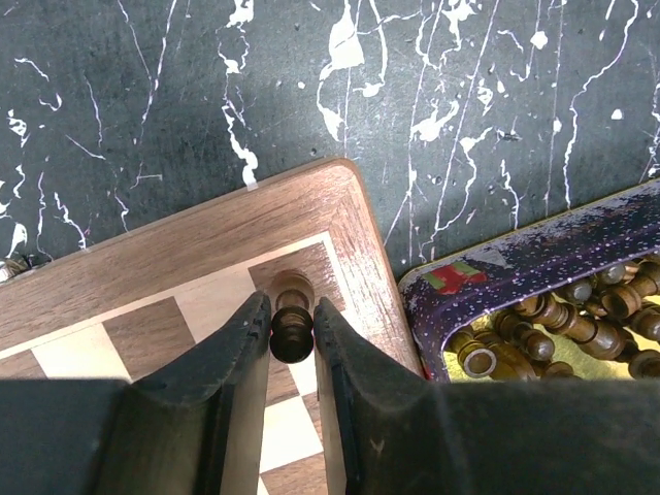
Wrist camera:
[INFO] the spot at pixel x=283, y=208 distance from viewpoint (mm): 166
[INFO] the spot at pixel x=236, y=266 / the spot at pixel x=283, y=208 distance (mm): 28
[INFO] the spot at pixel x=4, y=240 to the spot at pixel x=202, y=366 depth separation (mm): 94
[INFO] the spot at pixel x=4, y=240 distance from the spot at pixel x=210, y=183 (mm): 91
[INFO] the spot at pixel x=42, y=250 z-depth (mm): 180
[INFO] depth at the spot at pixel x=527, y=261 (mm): 173
